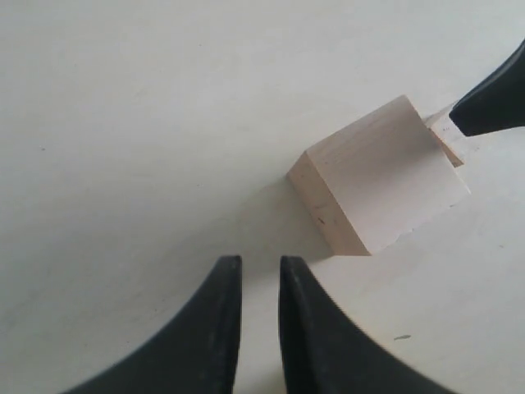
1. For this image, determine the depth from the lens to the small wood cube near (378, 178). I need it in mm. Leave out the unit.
256
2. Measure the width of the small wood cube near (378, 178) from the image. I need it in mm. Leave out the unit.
104
